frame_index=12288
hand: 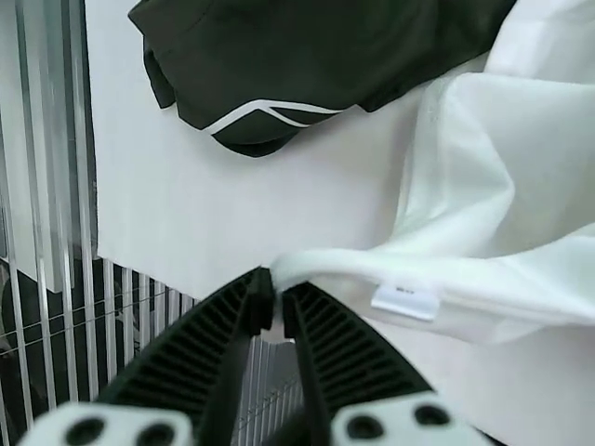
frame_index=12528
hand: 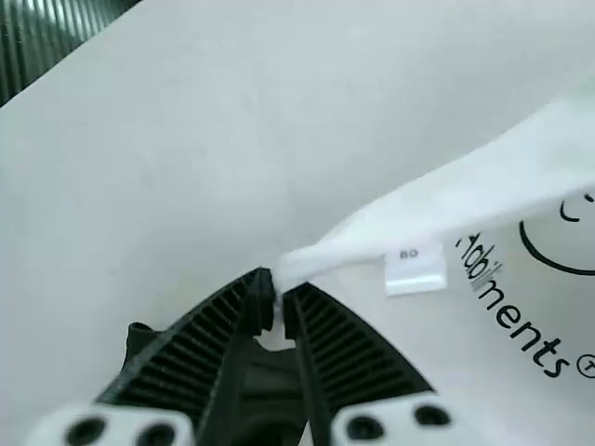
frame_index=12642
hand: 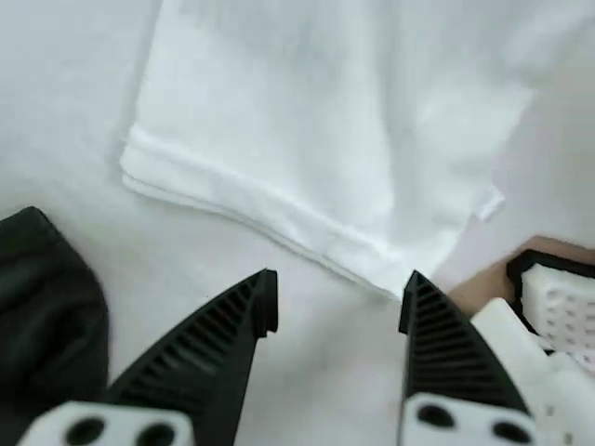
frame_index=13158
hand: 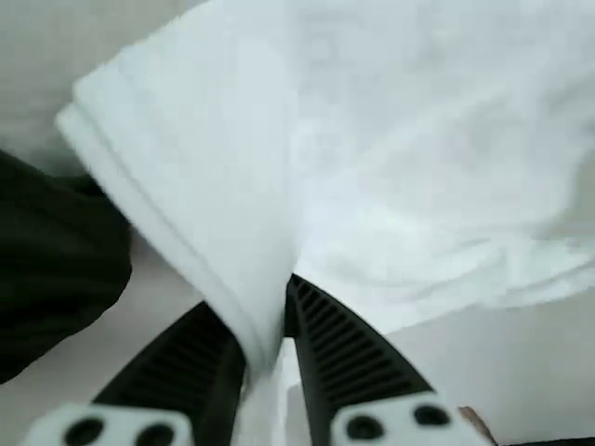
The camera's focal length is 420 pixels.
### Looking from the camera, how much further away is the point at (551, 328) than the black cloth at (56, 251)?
The additional distance from the camera to the point at (551, 328), beyond the black cloth at (56, 251), is 7cm.

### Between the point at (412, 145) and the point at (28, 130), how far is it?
The actual distance between the point at (28, 130) and the point at (412, 145) is close to 14cm.

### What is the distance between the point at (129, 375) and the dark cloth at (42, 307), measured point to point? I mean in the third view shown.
The segment joining the point at (129, 375) and the dark cloth at (42, 307) has a length of 15cm.

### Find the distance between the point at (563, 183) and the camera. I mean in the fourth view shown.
The point at (563, 183) is at a depth of 18cm.

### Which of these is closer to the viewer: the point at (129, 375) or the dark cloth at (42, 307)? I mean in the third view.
Of the point at (129, 375) and the dark cloth at (42, 307), the lower depth value goes to the point at (129, 375).

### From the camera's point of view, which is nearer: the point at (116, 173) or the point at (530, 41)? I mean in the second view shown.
Checking the point at (116, 173) against the point at (530, 41), the one with less depth is the point at (530, 41).

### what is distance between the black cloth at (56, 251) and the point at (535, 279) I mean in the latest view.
Taking depth into account, the black cloth at (56, 251) and the point at (535, 279) are 21cm apart.

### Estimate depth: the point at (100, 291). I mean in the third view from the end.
The point at (100, 291) is at a depth of 36cm.

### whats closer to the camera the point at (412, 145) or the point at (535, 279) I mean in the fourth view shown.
Of the point at (412, 145) and the point at (535, 279), the one in front from the camera's view is the point at (412, 145).

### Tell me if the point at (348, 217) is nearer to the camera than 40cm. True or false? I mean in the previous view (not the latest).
true

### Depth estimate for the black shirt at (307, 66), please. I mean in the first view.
Looking through the camera, the black shirt at (307, 66) is about 20cm away.

